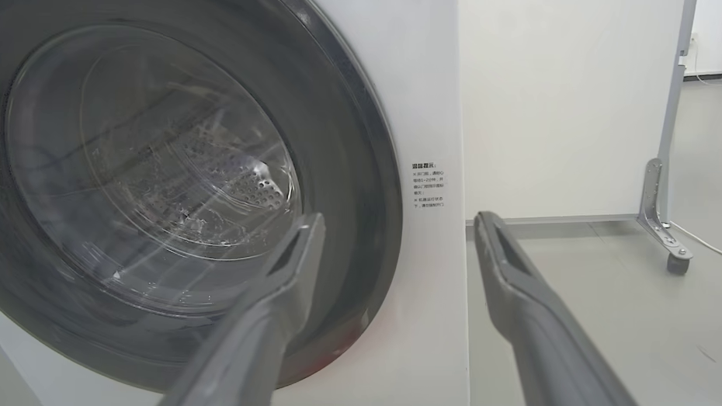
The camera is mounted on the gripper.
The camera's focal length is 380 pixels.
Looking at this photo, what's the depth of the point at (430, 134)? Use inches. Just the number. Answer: 14.0
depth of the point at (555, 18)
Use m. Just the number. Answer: 0.804
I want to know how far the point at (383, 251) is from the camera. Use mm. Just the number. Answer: 386
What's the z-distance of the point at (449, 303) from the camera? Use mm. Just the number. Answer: 434
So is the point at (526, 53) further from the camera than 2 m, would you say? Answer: no
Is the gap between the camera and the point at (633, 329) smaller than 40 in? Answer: yes
